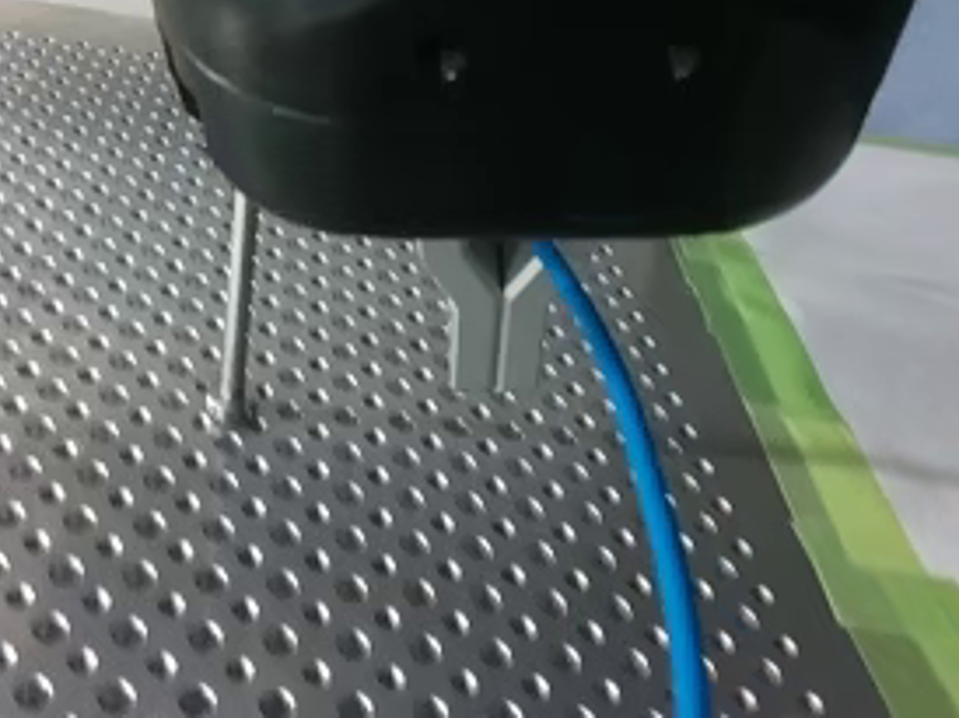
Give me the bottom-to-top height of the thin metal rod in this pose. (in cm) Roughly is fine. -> 8 cm
